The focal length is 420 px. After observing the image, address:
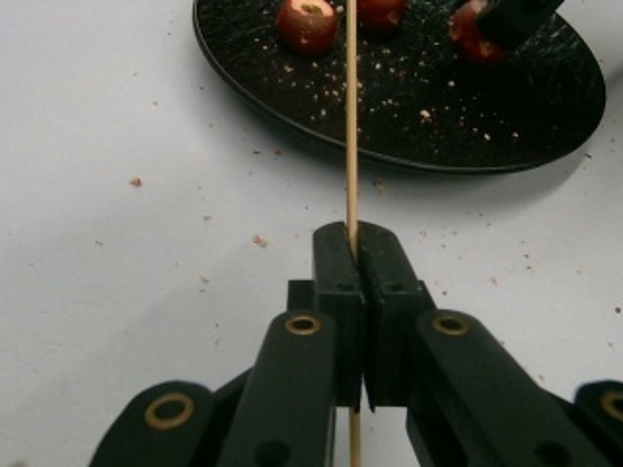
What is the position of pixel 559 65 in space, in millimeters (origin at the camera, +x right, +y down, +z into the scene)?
(132, -90, 225)

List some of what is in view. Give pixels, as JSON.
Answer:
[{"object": "skewer", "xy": [351, 117]}]

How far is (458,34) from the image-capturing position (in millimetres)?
202

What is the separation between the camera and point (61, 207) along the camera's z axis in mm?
152

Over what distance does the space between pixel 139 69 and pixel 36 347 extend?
138 mm

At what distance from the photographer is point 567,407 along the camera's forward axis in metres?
0.060

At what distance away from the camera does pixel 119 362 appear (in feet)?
0.405

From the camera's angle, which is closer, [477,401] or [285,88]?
[477,401]

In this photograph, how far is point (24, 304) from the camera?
5.09 inches

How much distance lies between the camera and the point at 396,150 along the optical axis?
163 mm

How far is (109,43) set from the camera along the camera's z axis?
21.0cm

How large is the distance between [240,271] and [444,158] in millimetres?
89

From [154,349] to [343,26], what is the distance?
19.4 centimetres

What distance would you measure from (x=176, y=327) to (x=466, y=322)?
0.305 feet

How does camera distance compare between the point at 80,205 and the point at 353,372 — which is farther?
the point at 80,205

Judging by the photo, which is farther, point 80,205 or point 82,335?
point 80,205

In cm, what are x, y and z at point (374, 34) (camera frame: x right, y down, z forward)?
(3.5, -11.0, 23.3)

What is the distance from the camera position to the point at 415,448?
0.244 feet
